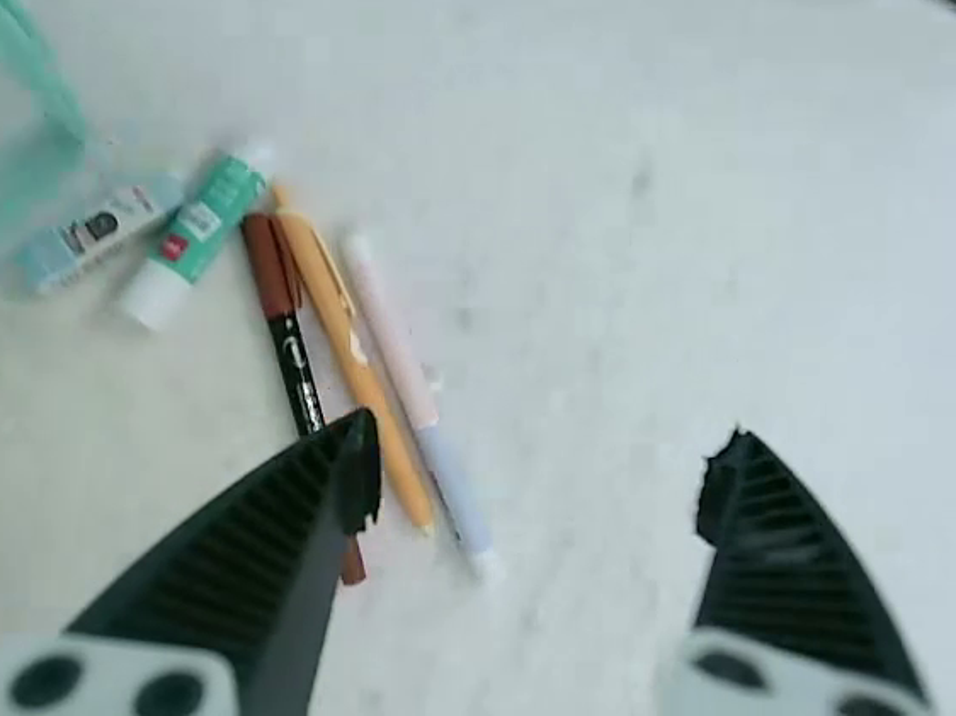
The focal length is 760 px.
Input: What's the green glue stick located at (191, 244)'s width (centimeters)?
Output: About 1.9 centimeters.
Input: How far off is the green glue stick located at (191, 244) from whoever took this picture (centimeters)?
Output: About 27.0 centimeters.
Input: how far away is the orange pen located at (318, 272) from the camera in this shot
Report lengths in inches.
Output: About 11.4 inches.
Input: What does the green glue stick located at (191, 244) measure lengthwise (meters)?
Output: About 0.080 meters.
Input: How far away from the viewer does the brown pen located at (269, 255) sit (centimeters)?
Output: About 28.4 centimeters.
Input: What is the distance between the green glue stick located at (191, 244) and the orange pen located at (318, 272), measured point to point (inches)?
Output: About 1.9 inches.
